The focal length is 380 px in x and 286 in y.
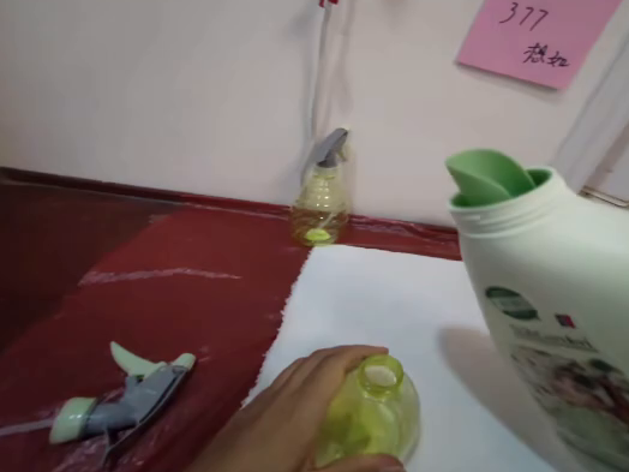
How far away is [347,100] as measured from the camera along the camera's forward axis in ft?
1.441

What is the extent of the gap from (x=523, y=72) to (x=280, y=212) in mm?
411

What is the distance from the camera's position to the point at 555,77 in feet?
1.180

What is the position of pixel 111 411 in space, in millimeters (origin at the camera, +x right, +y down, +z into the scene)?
(-137, 159, 340)

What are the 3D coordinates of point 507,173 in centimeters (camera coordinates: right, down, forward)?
(9.4, -3.9, 16.7)

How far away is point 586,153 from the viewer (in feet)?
1.375

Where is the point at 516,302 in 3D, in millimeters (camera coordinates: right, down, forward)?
(97, 42, 176)

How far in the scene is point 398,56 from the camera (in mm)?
383

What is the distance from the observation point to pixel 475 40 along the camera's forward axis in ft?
1.143

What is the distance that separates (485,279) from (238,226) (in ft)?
1.363

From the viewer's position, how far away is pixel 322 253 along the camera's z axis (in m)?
0.499

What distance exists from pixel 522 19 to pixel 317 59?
0.233 meters

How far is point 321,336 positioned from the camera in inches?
15.60

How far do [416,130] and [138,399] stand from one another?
42.8cm

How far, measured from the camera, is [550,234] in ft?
0.487

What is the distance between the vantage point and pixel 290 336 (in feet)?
1.299
